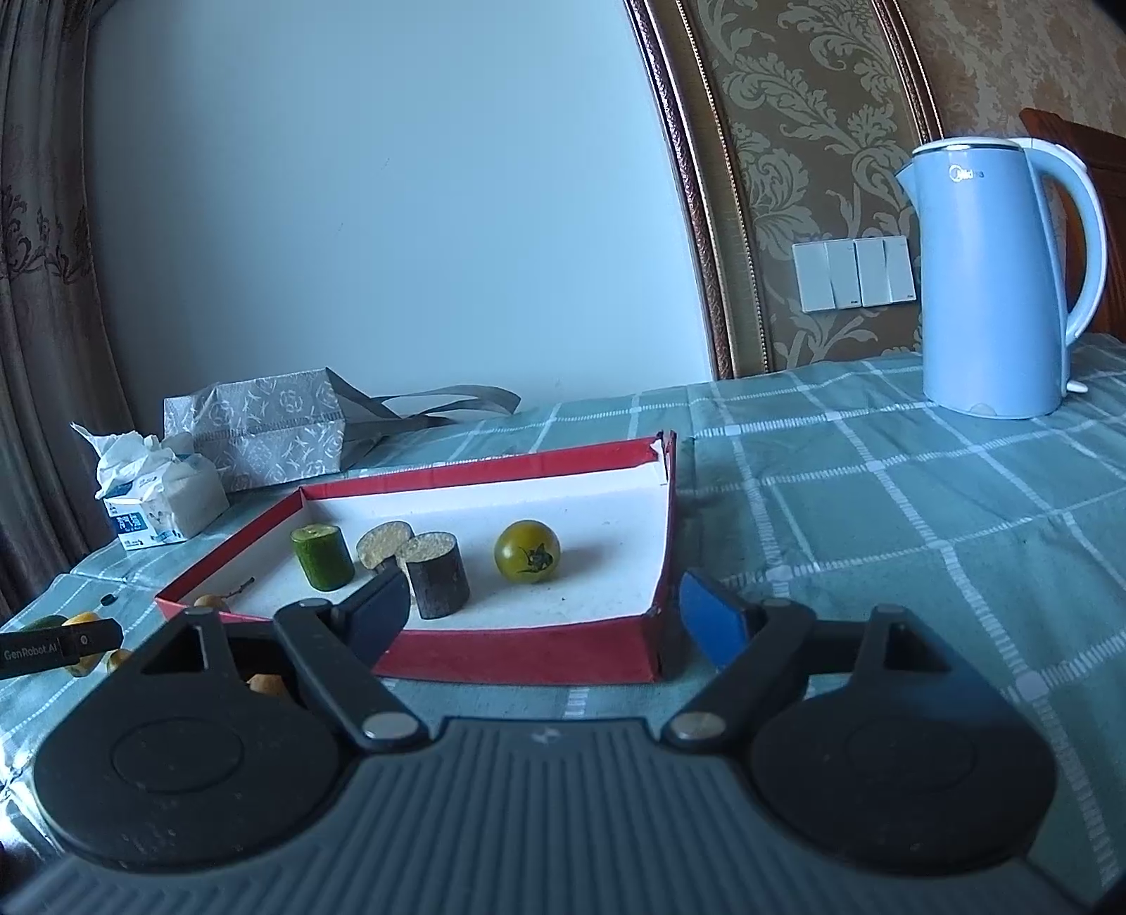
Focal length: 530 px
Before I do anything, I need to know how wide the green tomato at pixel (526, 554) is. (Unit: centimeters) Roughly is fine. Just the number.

3

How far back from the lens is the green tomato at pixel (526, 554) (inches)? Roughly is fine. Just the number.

10

